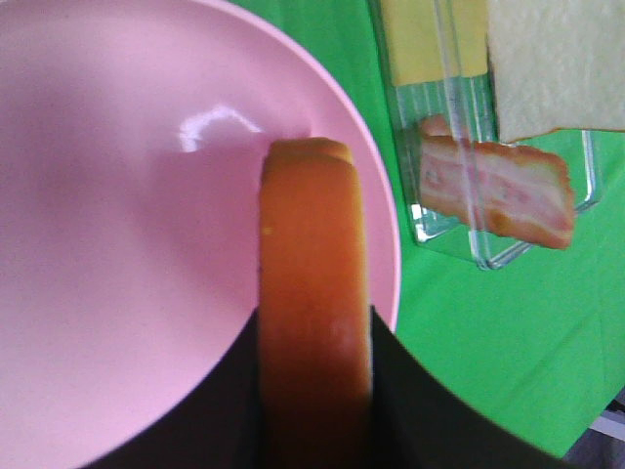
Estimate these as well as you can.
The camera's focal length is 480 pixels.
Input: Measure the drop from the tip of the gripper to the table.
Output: 90 millimetres
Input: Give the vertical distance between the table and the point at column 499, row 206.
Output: 60 millimetres
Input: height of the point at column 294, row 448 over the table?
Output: 125 millimetres
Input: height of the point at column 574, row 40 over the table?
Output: 56 millimetres
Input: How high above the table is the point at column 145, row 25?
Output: 19 millimetres
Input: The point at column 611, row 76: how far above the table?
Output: 73 millimetres
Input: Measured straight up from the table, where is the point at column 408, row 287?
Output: 0 millimetres
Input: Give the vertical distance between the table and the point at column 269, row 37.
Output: 32 millimetres
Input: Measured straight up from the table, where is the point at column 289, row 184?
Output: 118 millimetres
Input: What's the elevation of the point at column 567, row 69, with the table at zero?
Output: 50 millimetres
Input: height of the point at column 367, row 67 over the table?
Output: 0 millimetres
